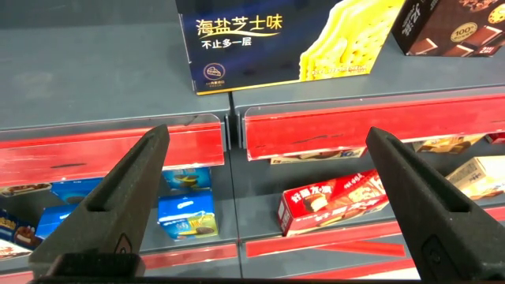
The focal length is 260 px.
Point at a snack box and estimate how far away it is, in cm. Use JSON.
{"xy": [323, 203], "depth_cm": 48.7}
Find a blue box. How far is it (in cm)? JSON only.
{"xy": [186, 217], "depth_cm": 45.1}
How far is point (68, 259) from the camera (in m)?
0.059
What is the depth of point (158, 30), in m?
0.275
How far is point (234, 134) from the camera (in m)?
0.236
